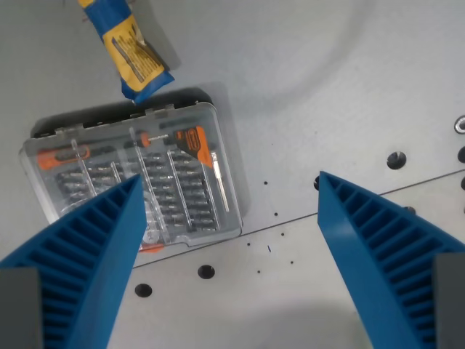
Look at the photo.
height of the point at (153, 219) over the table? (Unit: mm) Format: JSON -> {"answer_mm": 21}
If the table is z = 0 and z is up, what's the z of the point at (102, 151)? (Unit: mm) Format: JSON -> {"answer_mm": 19}
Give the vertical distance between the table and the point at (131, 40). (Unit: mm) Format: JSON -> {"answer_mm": 30}
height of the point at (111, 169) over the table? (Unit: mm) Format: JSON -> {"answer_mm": 19}
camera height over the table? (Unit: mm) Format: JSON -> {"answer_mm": 376}
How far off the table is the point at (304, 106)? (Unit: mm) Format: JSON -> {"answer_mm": 0}
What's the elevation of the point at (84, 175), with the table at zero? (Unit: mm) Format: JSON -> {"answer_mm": 20}
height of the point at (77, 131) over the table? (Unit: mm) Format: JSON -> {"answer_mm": 15}
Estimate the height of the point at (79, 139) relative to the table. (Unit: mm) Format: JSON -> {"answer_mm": 17}
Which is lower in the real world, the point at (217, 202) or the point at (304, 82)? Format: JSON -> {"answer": "point at (304, 82)"}
